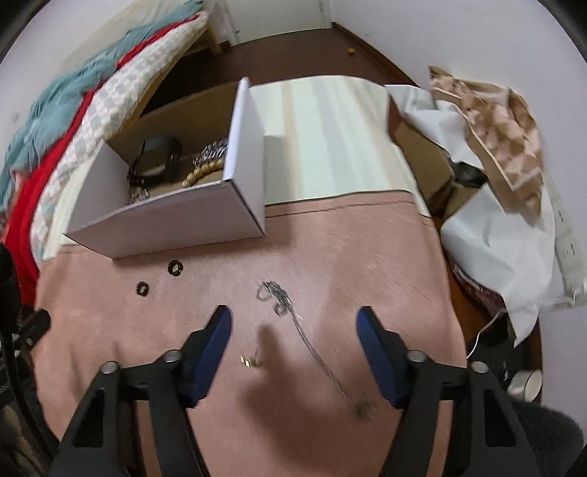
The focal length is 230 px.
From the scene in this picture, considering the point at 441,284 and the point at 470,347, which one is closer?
the point at 441,284

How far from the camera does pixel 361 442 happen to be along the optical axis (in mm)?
106

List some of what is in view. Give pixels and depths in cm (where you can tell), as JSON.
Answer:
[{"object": "pink cloth", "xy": [352, 249], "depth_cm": 16.3}, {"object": "white cardboard box", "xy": [242, 197], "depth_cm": 13.1}, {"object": "thin chain necklace", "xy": [306, 340]}]

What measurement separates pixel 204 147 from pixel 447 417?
13.09 inches

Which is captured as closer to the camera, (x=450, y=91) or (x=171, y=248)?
(x=171, y=248)

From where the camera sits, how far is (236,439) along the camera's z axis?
0.382 ft

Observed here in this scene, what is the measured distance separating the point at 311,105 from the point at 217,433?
1.089 feet

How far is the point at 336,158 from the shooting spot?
0.200m

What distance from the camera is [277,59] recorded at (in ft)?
4.036

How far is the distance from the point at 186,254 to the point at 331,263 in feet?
0.391

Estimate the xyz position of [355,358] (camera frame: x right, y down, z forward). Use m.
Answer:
(0.040, 0.077, 0.133)

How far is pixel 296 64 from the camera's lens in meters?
1.148

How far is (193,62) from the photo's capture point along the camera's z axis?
5.045ft

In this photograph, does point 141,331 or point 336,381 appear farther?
point 141,331

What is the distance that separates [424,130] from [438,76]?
10.57 inches

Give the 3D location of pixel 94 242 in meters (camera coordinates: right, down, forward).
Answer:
(-0.183, 0.001, 0.155)

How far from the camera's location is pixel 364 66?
1.065m

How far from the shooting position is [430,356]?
0.123 meters
